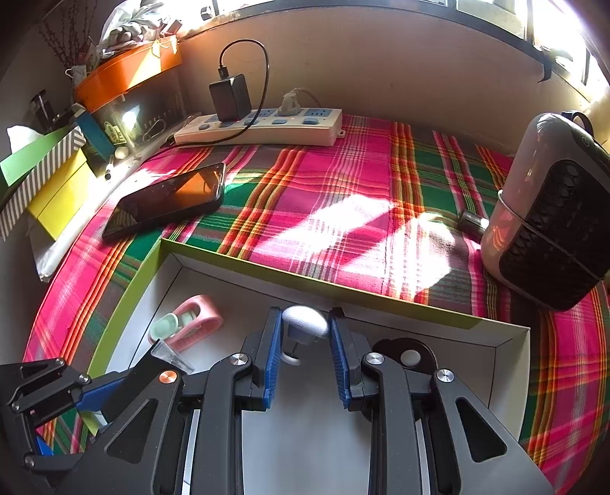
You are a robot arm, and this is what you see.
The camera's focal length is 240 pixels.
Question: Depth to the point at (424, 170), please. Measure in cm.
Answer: Depth: 22.3 cm.

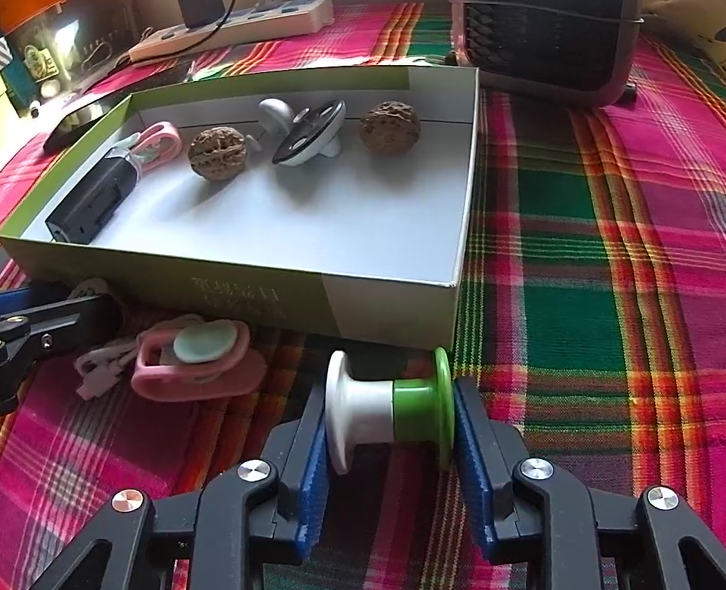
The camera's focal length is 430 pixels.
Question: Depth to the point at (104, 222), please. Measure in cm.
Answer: Depth: 20.7 cm.

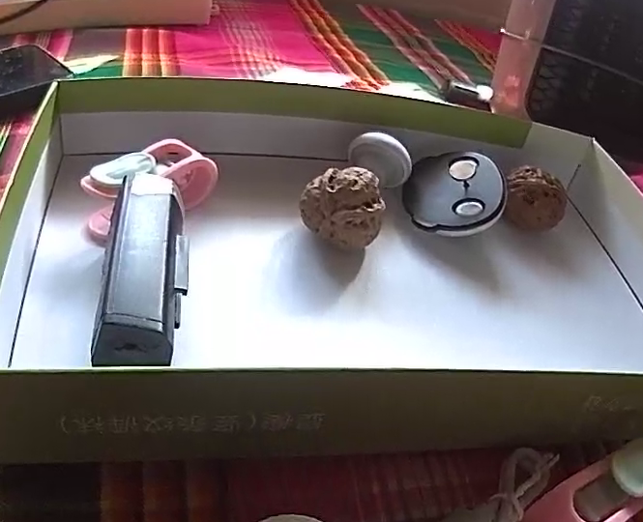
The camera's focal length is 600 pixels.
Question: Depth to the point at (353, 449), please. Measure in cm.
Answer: Depth: 14.1 cm.

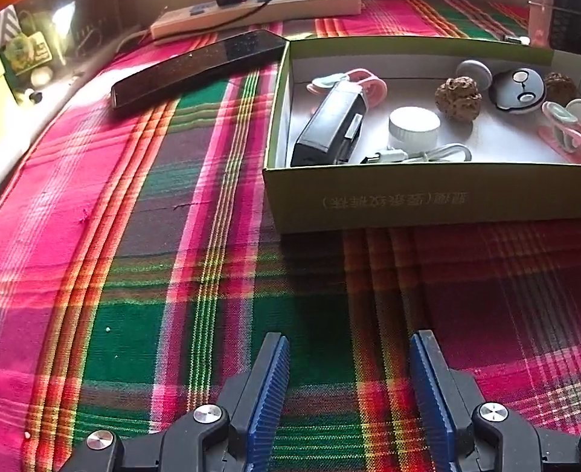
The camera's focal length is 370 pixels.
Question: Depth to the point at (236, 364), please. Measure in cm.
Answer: Depth: 12.8 cm.

